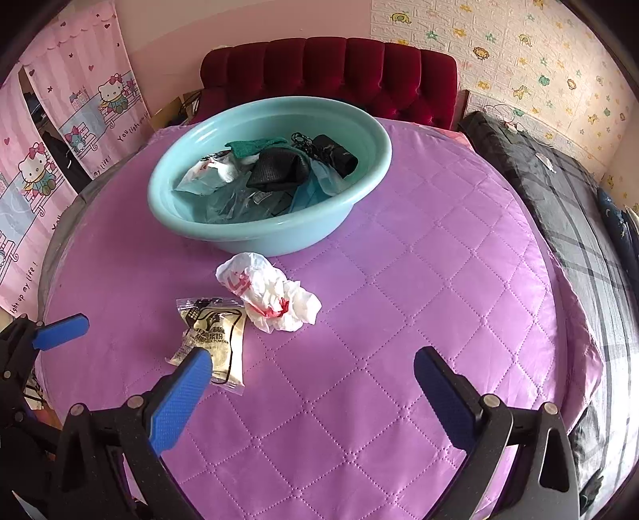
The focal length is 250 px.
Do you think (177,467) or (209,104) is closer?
(177,467)

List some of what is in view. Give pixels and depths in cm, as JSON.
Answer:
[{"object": "tabletop", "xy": [419, 280], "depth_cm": 23.8}]

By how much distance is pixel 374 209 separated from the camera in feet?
0.958

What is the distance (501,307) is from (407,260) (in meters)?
0.122

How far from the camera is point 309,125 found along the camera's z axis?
0.304 meters

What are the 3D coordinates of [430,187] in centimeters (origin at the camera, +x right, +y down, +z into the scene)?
(16.4, -12.7, 30.5)

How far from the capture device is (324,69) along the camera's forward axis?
0.795 meters

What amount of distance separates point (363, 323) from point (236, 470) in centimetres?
18.6

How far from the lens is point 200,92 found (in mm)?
918

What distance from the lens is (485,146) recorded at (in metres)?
0.816

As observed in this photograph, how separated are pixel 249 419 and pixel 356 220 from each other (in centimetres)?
24.3

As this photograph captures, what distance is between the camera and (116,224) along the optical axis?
12.33 inches

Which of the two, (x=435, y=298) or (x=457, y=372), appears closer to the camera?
(x=457, y=372)

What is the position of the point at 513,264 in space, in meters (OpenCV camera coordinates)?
(0.249, -0.016, 0.233)

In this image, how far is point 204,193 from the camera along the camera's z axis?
0.814 feet

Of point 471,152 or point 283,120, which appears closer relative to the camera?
point 283,120

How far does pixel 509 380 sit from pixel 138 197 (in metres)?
0.590

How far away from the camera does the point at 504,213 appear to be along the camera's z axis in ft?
0.893
